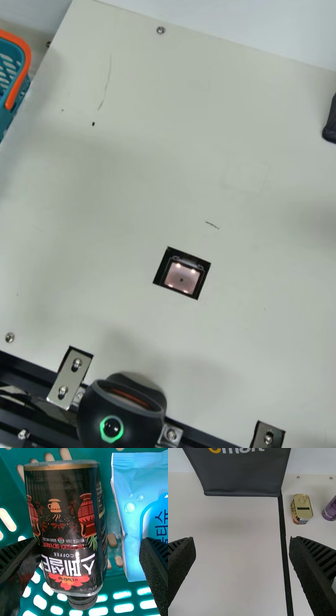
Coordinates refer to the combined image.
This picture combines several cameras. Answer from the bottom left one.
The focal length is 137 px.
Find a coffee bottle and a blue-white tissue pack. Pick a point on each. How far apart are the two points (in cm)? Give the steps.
Coffee bottle: pixel (68, 528), depth ≈ 10.2 cm
Blue-white tissue pack: pixel (155, 514), depth ≈ 10.9 cm
Difference across the image ≈ 6.9 cm
Depth difference = 10.9 - 10.2 = 0.7 cm
Distance = sqrt(difference across the image^2 + depth difference^2) = sqrt(6.9^2 + 0.7^2) = 6.9 cm
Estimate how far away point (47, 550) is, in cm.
11.2
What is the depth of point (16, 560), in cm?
8.6
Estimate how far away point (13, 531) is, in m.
0.15
